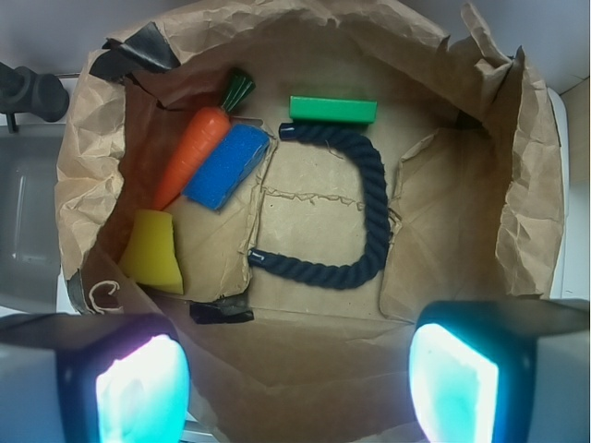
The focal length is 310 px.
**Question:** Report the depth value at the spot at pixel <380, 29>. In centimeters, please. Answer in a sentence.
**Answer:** From the lens, the spot at pixel <380, 29> is about 15.7 cm away.

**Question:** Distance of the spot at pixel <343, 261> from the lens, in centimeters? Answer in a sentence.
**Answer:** The distance between the lens and the spot at pixel <343, 261> is 23.9 cm.

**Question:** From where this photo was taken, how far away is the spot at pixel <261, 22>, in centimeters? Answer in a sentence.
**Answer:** The spot at pixel <261, 22> appears at a camera distance of 15.0 cm.

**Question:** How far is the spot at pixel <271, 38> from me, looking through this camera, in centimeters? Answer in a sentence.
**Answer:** From the viewpoint of this photo, the spot at pixel <271, 38> is 19.3 cm away.

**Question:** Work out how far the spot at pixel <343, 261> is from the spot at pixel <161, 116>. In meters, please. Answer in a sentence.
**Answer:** The estimated distance from the spot at pixel <161, 116> to the spot at pixel <343, 261> is 0.191 m.

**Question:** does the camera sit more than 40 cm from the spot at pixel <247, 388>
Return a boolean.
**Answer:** false

